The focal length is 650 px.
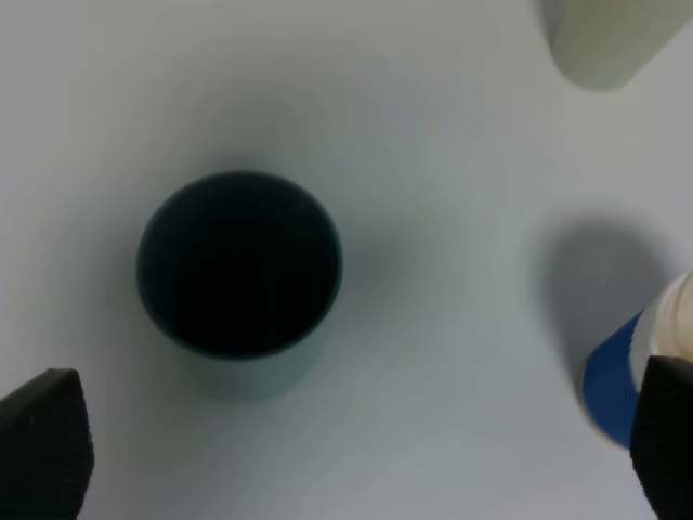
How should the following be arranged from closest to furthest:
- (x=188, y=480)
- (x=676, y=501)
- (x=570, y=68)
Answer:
(x=676, y=501) < (x=188, y=480) < (x=570, y=68)

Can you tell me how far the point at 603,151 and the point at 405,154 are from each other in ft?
0.385

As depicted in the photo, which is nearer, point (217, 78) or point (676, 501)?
point (676, 501)

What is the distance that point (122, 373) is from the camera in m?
0.294

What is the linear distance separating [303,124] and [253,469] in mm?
186

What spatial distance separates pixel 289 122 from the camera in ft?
1.191

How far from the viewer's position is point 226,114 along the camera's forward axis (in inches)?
14.16

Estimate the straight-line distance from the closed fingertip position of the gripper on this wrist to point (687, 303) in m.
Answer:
0.170

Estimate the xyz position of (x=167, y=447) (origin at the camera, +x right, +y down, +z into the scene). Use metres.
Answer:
(-0.076, 0.079, 0.284)

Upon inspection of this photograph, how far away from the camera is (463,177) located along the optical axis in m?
0.362

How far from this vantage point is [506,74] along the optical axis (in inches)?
15.58

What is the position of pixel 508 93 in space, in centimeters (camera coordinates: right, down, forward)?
(9.8, -10.1, 39.0)

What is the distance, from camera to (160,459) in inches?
11.09

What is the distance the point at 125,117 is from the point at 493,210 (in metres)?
0.204

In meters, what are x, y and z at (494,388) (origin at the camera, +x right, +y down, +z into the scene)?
(0.072, 0.059, 0.314)

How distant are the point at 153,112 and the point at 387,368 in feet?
0.608

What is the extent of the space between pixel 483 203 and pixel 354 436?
0.145 m

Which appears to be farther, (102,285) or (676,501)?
(102,285)

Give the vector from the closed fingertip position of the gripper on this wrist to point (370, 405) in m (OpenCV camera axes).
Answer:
(0.008, 0.035, 0.183)

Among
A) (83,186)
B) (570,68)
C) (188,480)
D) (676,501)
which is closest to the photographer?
(676,501)

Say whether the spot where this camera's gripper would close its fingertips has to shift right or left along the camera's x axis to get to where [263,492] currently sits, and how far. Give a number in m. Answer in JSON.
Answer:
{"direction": "left", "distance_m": 0.039}

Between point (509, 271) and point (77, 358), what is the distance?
21.4 cm

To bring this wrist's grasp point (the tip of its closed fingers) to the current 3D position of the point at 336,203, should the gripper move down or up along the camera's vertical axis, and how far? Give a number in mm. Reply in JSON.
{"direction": "up", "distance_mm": 63}

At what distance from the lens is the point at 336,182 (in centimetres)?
35.0

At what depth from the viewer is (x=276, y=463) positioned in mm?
288

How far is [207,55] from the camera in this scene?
375 millimetres

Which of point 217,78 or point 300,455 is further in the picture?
point 217,78
